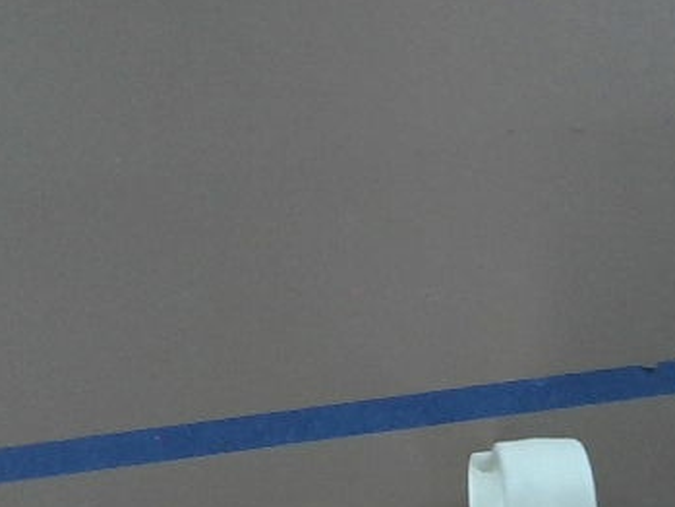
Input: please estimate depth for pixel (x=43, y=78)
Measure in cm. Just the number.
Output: 28.9
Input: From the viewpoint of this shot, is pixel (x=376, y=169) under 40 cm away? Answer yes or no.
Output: yes
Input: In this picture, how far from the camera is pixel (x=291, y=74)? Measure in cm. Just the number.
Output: 28.6
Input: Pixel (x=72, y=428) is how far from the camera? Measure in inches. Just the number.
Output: 10.4
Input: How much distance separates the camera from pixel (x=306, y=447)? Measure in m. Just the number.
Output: 0.259
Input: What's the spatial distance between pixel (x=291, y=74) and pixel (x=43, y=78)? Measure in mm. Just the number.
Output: 76
